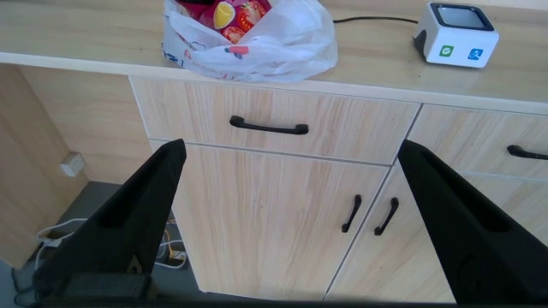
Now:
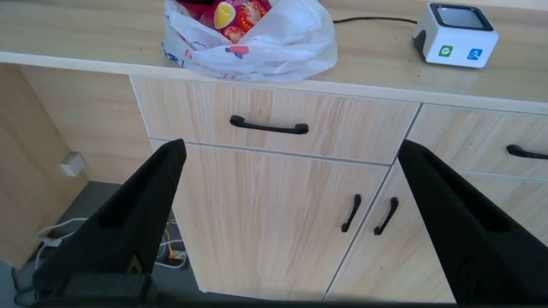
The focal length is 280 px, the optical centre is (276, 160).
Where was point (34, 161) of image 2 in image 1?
[34, 161]
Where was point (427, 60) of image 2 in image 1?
[428, 60]
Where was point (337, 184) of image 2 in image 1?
[337, 184]
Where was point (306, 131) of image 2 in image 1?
[306, 131]
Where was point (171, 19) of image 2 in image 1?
[171, 19]
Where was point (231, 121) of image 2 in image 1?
[231, 122]
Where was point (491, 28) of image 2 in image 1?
[492, 28]
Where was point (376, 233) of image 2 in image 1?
[376, 233]
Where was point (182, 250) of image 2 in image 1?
[182, 250]
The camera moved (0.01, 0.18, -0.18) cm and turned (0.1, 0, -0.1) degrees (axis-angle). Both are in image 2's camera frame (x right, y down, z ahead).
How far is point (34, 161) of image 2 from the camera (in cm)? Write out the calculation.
Match in image 1: (34, 161)
Lens distortion: small
With the camera's turn undone = (34, 161) rotated by (-0.1, 0, 0.1) degrees = (34, 161)
Shift in x = 34 - 34 = 0 px, too small to triangulate
Depth: about 107.2 cm
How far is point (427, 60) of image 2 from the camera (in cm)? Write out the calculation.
Match in image 1: (428, 60)
Lens distortion: small
With the camera's turn undone = (428, 60) rotated by (-0.1, 0, 0.1) degrees = (428, 61)
Shift in x = 428 - 427 = 1 px, too small to triangulate
Depth: about 46.3 cm
